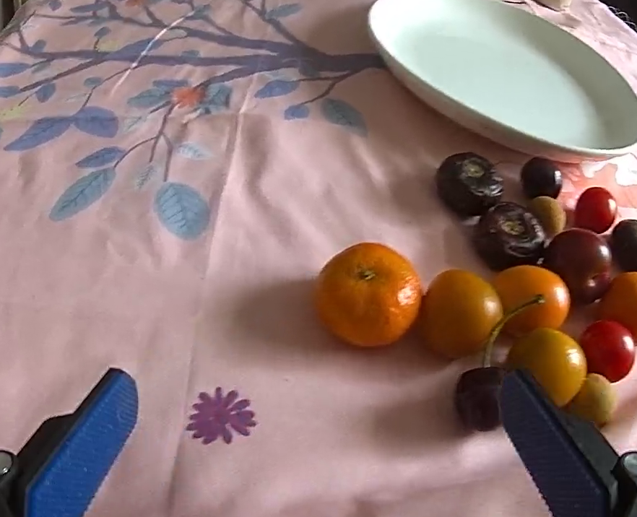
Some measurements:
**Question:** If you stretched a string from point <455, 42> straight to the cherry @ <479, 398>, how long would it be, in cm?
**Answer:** 33.1

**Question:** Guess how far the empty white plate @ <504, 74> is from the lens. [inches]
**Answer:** 13.4

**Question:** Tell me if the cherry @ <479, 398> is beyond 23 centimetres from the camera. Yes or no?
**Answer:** No.

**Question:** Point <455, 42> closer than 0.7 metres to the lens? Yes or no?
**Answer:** Yes.

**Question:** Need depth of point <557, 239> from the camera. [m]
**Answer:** 0.204

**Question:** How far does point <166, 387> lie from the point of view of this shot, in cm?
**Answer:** 17.0

